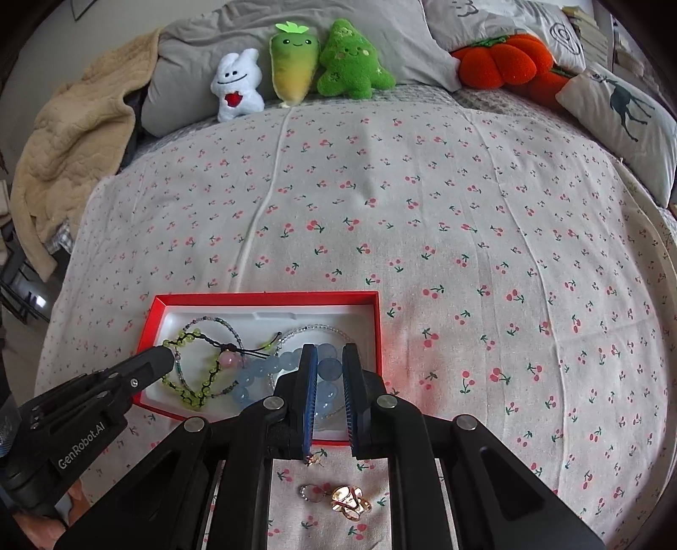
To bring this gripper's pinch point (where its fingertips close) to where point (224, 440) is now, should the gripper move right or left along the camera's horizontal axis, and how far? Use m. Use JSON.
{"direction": "left", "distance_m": 0.034}

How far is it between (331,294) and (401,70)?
0.625 m

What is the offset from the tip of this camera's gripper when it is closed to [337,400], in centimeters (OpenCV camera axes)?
(0.2, 2.3, -0.3)

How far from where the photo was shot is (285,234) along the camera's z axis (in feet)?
0.865

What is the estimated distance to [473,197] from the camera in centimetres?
26.5

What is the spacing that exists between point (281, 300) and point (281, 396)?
9.9 cm

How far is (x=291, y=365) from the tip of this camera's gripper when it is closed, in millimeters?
45

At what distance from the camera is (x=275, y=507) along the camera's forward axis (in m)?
0.138

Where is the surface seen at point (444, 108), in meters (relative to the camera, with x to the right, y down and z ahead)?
(0.188, -0.298, 0.330)

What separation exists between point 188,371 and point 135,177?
1.593 feet

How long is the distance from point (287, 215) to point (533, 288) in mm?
264

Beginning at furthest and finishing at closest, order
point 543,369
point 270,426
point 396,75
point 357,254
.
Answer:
point 396,75 > point 357,254 > point 543,369 > point 270,426

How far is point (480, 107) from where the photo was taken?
421 millimetres

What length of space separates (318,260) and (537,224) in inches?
10.24

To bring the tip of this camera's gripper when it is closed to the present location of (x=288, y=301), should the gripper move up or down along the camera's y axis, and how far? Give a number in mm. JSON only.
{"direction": "up", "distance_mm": 27}

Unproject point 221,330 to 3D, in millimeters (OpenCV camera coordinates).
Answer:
(-82, 32, 179)

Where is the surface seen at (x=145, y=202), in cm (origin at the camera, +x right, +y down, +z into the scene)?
(-34.7, -15.6, 37.5)

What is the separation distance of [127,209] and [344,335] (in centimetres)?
51.2

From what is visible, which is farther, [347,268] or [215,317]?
[347,268]

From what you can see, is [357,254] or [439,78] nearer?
[357,254]

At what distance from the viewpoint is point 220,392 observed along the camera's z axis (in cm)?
15.7

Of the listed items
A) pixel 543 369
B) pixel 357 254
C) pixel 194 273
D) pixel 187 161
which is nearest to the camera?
pixel 543 369

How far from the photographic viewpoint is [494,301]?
0.196 m

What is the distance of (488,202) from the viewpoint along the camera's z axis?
259 millimetres

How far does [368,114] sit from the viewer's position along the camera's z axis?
0.326 metres

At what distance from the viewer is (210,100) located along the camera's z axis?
0.505 meters

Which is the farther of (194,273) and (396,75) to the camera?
(396,75)
